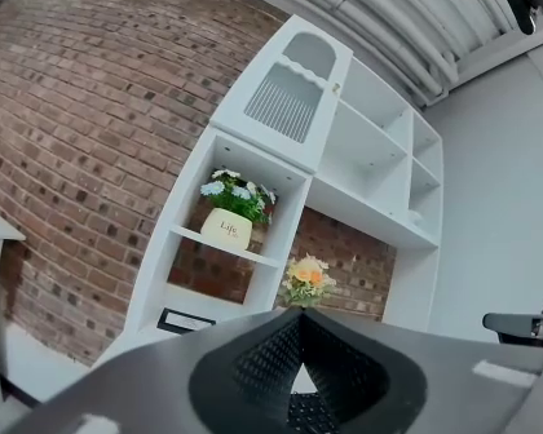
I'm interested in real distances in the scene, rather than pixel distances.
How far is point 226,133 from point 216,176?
10.8cm

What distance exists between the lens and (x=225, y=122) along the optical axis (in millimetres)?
448

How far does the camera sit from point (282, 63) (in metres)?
0.523

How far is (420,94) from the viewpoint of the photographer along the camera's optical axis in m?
1.133

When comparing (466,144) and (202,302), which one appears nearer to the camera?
(202,302)

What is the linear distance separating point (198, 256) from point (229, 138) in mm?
439

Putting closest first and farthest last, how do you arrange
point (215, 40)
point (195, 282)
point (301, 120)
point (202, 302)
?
point (301, 120)
point (202, 302)
point (195, 282)
point (215, 40)

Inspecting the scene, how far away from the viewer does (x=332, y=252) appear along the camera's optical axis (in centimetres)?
87.2

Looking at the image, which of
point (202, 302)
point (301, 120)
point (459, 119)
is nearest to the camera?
point (301, 120)

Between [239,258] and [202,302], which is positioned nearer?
[202,302]

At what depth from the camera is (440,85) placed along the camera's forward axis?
0.976 m

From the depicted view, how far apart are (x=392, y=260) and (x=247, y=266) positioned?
0.840 metres

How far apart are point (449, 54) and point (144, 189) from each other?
7.342 ft

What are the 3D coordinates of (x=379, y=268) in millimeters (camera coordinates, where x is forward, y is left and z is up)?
(956, -590, -290)

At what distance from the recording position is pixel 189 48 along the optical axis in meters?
0.759

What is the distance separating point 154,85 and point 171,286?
0.802 meters

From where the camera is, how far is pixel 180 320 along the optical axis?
466mm

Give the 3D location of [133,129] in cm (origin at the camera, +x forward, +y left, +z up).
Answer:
(66.6, 54.8, 33.3)

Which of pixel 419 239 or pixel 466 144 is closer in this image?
pixel 419 239

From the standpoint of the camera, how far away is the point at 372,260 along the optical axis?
0.947 metres

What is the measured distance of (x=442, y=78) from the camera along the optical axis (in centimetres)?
92.8

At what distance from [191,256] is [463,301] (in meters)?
1.053

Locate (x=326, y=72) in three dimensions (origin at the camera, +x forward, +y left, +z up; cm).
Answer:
(57.6, -17.9, 51.5)
